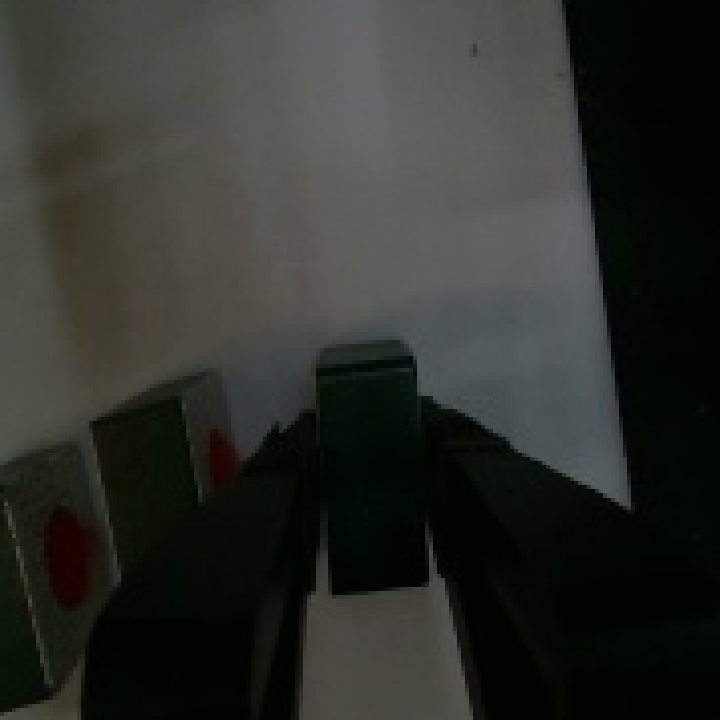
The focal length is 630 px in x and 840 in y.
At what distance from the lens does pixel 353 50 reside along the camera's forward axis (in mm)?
155

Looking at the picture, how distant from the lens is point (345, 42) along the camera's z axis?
0.15 metres

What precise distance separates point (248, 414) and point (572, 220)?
90 millimetres

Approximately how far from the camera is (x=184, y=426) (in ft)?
0.42

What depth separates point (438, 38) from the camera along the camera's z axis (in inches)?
6.12

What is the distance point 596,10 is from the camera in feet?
0.51

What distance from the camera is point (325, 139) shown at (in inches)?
6.18

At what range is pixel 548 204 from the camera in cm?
15.9

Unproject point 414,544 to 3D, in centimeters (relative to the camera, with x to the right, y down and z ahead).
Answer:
(1.1, 2.8, 12.8)

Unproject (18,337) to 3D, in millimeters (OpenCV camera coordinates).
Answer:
(-88, -4, 160)

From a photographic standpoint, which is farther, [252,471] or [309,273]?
[309,273]

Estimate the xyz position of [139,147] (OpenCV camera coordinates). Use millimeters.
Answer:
(-55, -40, 156)

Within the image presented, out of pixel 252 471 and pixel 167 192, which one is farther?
pixel 167 192

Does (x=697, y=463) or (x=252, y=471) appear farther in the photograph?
(x=697, y=463)

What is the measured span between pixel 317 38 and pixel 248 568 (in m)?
0.11

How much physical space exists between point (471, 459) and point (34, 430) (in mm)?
117

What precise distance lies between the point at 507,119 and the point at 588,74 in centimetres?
2.1

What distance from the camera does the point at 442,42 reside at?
0.510 ft

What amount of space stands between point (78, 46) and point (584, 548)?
5.68 inches

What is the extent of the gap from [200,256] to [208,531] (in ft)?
0.26

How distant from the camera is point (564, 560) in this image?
0.265 ft
